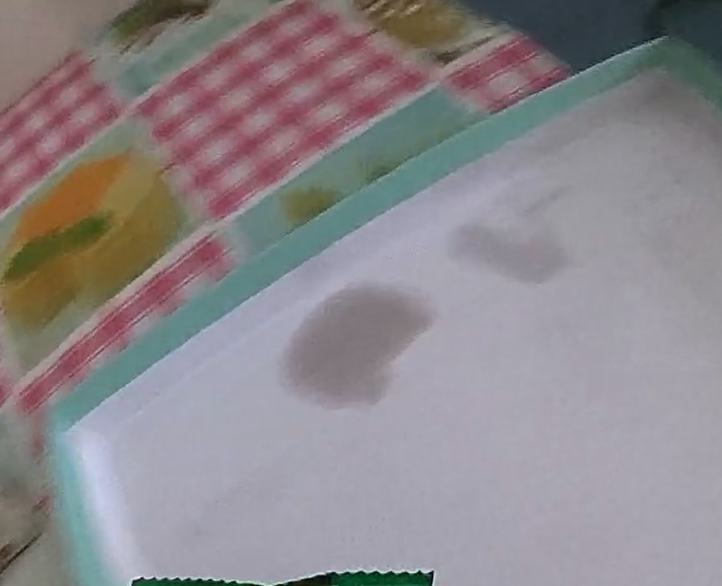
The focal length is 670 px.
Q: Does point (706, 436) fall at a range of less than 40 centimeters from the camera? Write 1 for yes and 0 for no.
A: 1
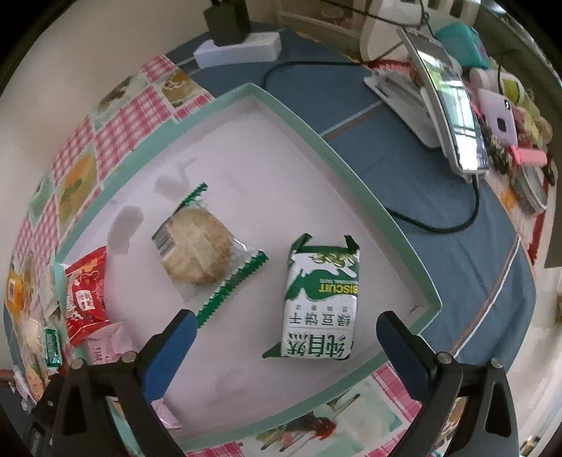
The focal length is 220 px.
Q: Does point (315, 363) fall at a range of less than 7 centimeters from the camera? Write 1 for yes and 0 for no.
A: 0
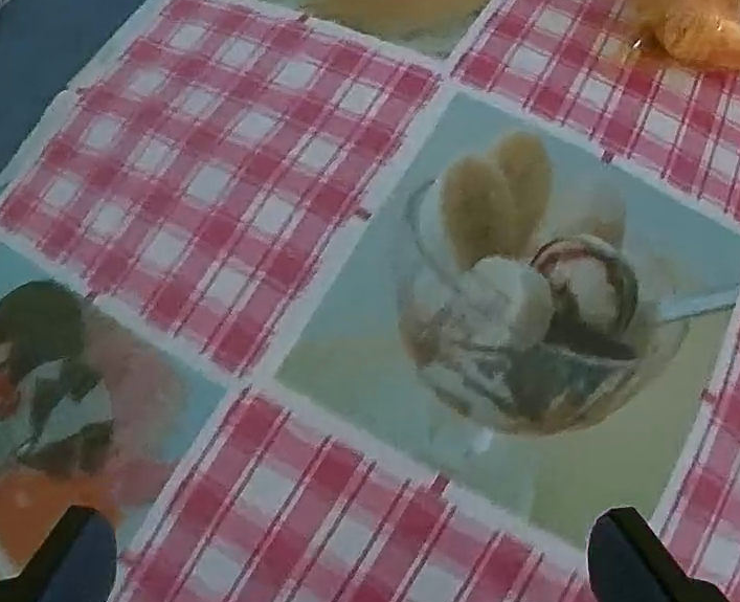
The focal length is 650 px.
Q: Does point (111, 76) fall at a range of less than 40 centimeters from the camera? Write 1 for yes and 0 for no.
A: 1
